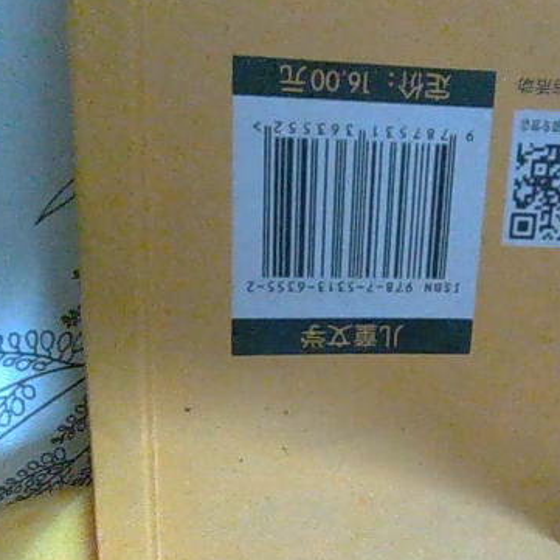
Question: Say whether the arm needs to shift left or right to align with the yellow book seen at [452, 228].
Answer: right

Question: Gripper vs the yellow book seen at [452, 228] in the camera picture: move up or move down to point straight at it?
Answer: up

Question: What is the projected distance from the fingertips to the yellow book seen at [452, 228] along the approach direction? Use millimetres. Number only.
Answer: 7

